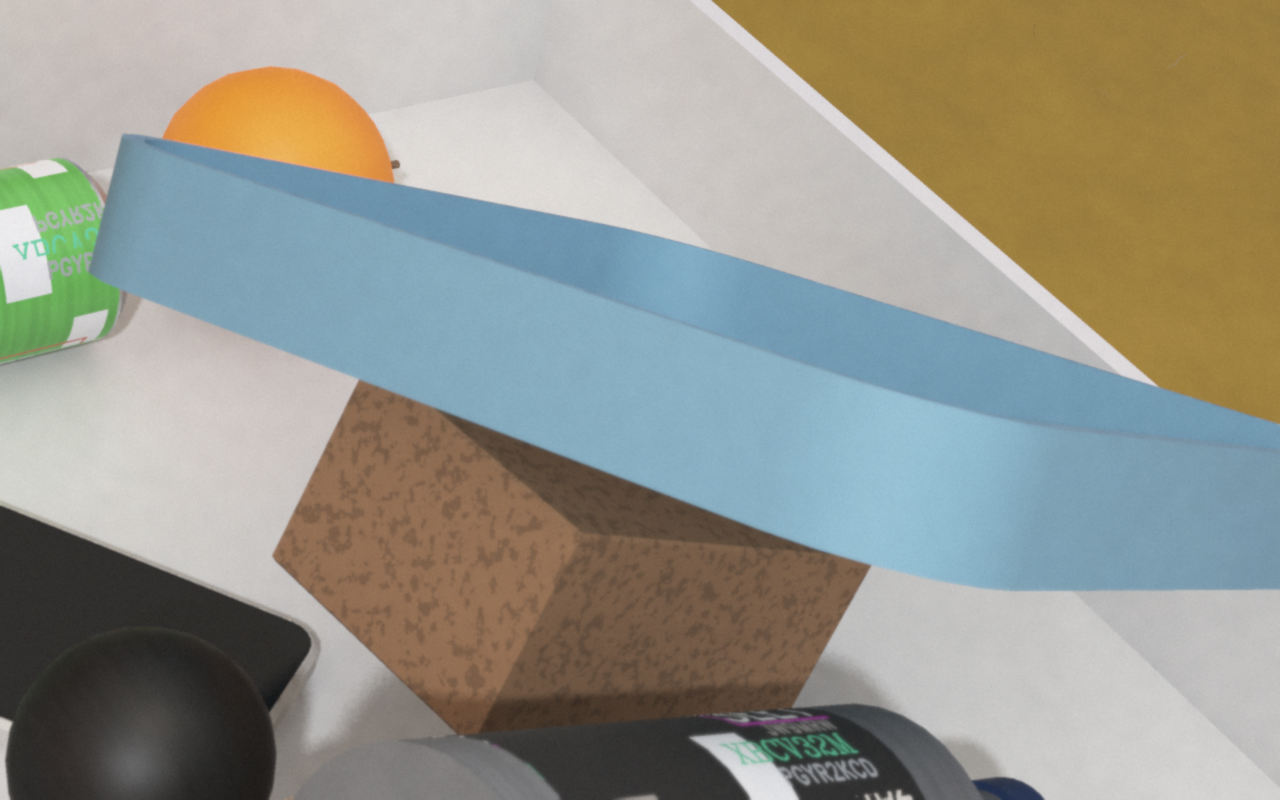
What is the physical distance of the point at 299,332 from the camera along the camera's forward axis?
0.550 metres

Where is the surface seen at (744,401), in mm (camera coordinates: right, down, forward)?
(19, 0, 489)

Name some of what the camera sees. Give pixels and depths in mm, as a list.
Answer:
- tray [707,385]: 494 mm

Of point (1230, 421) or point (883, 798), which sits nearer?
point (883, 798)

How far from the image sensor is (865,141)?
32.21 inches

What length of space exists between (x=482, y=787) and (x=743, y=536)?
0.514ft

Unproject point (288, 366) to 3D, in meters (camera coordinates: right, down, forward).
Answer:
(-0.103, -0.010, 0.789)

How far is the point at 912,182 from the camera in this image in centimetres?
80.6

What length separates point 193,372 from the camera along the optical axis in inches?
30.59

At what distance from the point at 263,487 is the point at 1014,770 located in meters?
0.220

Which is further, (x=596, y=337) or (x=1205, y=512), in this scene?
(x=1205, y=512)

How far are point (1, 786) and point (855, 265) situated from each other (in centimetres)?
31.8

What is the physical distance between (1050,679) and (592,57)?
28.2 centimetres

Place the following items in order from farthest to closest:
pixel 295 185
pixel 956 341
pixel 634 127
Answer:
pixel 634 127
pixel 956 341
pixel 295 185

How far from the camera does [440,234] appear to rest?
2.311ft

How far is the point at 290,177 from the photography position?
65.3 centimetres

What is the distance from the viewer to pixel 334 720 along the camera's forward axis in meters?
0.682

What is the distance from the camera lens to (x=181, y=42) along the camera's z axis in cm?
83.1
